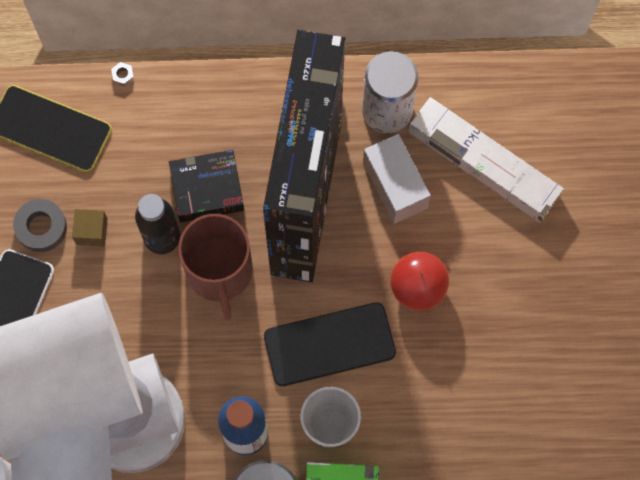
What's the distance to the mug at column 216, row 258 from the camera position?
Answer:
about 1.94 m
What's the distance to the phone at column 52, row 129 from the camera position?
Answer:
about 1.98 m
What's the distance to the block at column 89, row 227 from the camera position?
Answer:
about 1.91 m
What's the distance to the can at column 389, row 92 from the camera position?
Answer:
about 1.87 m
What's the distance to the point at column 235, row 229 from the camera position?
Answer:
about 1.88 m
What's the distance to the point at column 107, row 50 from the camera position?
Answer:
about 2.71 m
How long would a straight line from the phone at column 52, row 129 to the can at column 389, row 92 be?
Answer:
about 0.44 m
